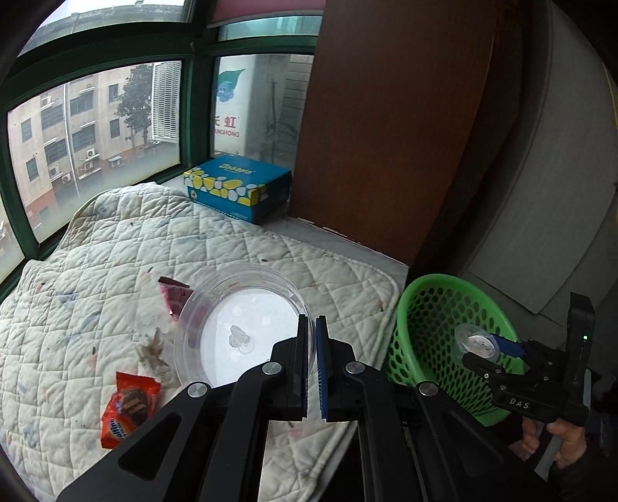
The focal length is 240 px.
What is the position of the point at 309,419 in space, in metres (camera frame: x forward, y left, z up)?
(0.231, -0.002, -0.180)

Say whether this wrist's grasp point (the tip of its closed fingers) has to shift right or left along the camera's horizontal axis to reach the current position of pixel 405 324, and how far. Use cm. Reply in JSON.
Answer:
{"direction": "right", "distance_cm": 12.5}

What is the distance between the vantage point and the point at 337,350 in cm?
9.3

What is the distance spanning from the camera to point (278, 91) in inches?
33.59

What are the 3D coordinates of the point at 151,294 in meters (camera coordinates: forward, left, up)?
(0.323, 0.253, -0.050)

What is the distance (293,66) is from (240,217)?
0.938m

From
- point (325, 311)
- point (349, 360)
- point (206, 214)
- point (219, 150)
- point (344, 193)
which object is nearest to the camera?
point (349, 360)

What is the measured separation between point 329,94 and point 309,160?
0.465 feet

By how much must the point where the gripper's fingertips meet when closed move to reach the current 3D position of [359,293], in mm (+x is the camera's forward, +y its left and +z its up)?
(259, -86, -16)

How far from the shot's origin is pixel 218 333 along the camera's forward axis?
0.159m

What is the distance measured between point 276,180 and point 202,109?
0.437 metres

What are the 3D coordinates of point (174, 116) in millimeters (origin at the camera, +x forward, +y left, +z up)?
(571, 431, 472)

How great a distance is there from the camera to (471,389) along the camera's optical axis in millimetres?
333

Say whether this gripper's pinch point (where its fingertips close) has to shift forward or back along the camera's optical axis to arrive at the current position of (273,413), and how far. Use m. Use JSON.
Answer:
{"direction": "back", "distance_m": 0.065}

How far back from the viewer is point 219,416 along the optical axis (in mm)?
61

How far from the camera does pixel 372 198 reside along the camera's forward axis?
16.96 inches

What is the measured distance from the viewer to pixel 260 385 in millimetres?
67

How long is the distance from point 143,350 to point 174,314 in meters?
0.063

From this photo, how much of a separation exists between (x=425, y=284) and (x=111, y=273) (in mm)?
564

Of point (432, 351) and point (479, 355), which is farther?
point (432, 351)

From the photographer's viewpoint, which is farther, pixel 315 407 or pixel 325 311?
pixel 325 311

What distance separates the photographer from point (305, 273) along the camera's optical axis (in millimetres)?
407

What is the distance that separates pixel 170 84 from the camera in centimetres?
47.9

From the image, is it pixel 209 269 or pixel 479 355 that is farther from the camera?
pixel 209 269

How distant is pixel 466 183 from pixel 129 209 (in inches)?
36.68

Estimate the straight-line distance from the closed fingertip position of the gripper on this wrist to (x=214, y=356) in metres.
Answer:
0.077

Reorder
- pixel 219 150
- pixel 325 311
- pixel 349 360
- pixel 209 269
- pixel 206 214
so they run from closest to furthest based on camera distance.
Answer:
pixel 349 360
pixel 325 311
pixel 209 269
pixel 206 214
pixel 219 150
